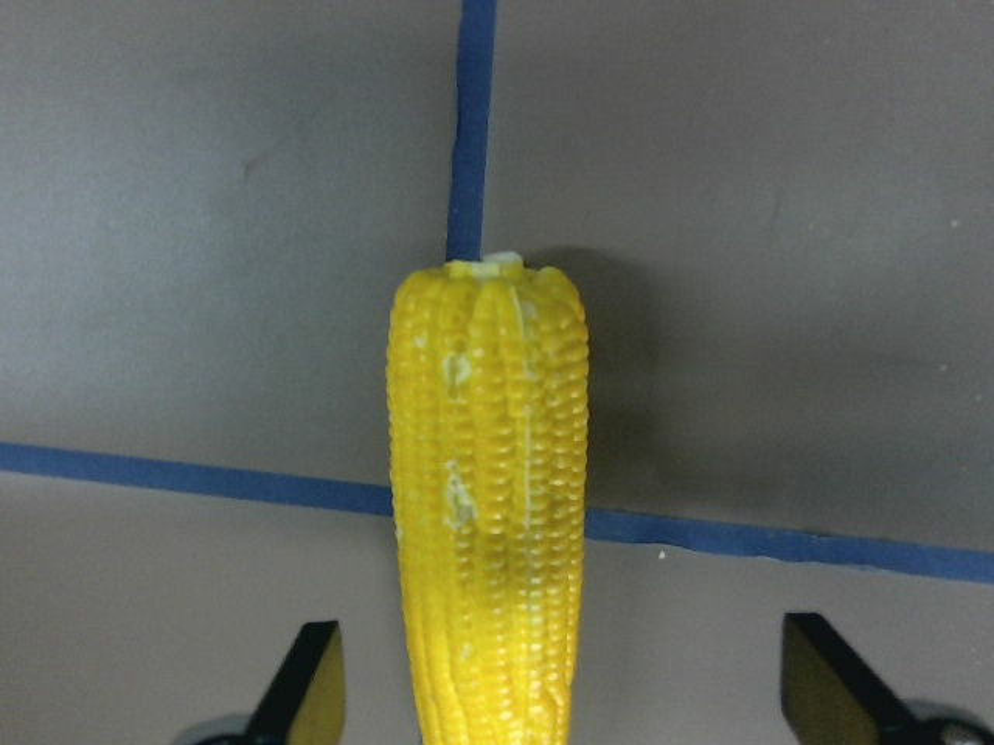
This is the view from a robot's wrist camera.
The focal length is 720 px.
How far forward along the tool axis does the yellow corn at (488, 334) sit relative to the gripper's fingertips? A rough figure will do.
11mm.
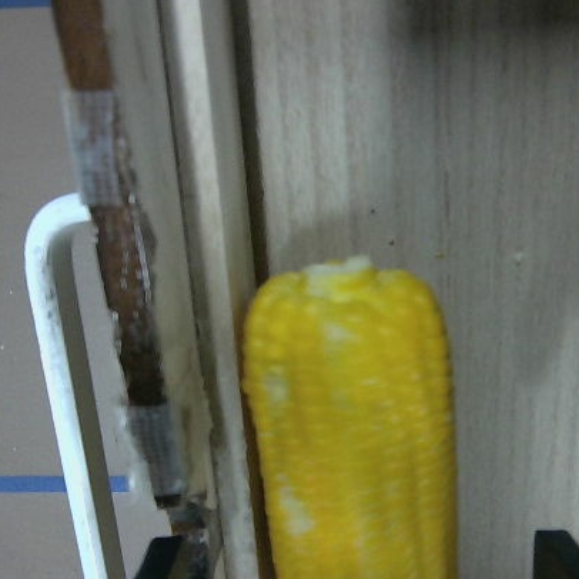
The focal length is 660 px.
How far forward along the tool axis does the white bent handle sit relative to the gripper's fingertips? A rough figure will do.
9mm.
